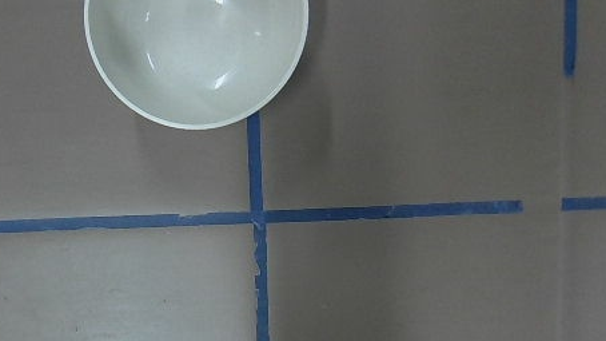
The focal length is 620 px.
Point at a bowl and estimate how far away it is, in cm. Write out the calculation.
Pixel: (195, 19)
Edge pixels: (86, 32), (306, 32)
Size in the image = 306 − 86 = 220 px
Real size ≈ 15.7 cm
Depth = focal length × real size / size in the image = 620 × 15.7 / 220 = 44.2 cm
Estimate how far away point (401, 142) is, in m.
0.48
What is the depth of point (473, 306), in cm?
49.0
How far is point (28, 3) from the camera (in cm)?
48.0
